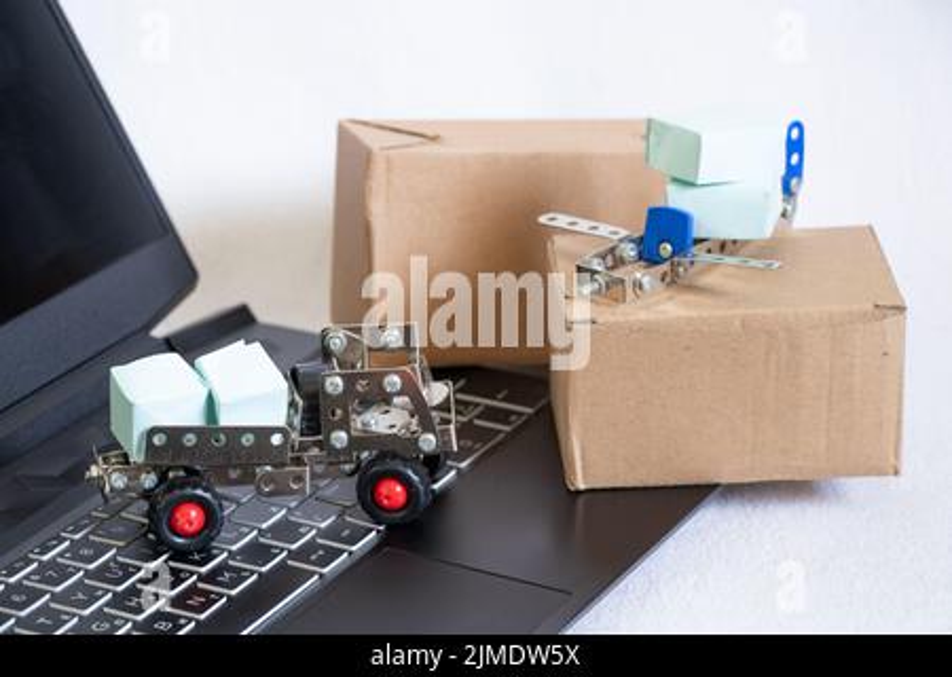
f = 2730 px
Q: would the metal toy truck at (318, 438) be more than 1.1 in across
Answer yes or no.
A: Yes.
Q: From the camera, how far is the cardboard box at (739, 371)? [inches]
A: 39.7 in.
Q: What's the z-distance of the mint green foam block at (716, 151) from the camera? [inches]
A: 40.0 in.
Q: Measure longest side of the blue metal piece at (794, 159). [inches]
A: 1.2 in.
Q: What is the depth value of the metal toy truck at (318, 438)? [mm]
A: 988 mm.
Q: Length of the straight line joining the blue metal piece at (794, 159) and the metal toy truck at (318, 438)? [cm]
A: 22.9 cm.
